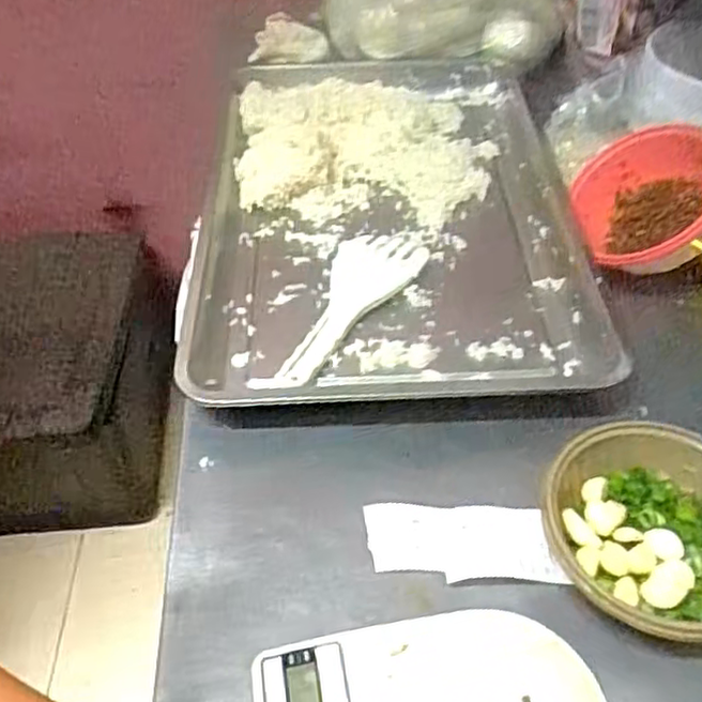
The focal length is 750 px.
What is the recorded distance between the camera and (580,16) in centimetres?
91.2

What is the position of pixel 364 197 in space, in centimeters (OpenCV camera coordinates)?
(1.6, -18.3, 89.4)

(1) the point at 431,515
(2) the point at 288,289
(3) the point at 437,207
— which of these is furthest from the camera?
(3) the point at 437,207

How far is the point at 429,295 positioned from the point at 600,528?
29.7 centimetres

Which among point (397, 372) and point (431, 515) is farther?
point (397, 372)

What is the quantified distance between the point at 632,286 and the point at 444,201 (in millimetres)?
233

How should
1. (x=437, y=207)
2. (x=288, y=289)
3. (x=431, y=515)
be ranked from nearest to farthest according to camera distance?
1. (x=431, y=515)
2. (x=288, y=289)
3. (x=437, y=207)

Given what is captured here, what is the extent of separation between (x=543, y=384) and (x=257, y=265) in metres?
0.34

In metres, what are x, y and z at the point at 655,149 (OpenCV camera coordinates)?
(0.328, -0.217, 0.808)

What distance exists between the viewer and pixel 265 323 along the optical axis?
0.76m

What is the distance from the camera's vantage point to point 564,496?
58.5 centimetres

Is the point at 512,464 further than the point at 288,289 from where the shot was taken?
No

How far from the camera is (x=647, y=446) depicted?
0.59m

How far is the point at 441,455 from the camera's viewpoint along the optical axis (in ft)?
2.10

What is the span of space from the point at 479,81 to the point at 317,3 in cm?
34.7

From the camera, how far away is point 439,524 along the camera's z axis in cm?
59.2

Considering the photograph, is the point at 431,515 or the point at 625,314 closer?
the point at 431,515

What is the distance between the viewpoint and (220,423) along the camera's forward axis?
0.66 metres

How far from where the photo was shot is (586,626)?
547 mm

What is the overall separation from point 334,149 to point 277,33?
1.042ft

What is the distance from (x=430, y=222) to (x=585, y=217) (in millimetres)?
173

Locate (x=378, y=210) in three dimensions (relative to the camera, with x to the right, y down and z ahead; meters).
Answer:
(0.032, -0.165, 0.879)

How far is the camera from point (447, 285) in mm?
779
